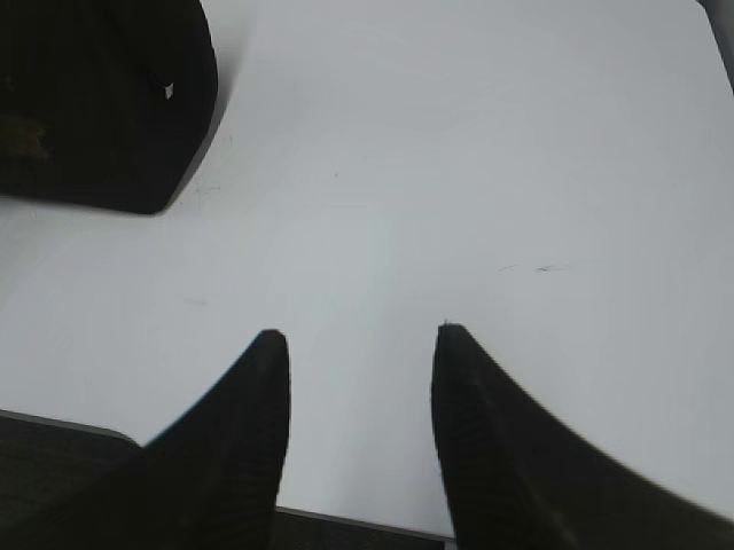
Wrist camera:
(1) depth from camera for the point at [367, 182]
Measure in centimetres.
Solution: 41.4 centimeters.
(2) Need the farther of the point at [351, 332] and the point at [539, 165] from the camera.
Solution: The point at [539, 165].
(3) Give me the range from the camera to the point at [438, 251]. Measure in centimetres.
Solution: 39.1 centimeters.
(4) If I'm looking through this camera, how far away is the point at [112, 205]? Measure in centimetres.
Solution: 39.1 centimeters.
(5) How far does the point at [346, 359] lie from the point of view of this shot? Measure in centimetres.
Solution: 35.0 centimeters.
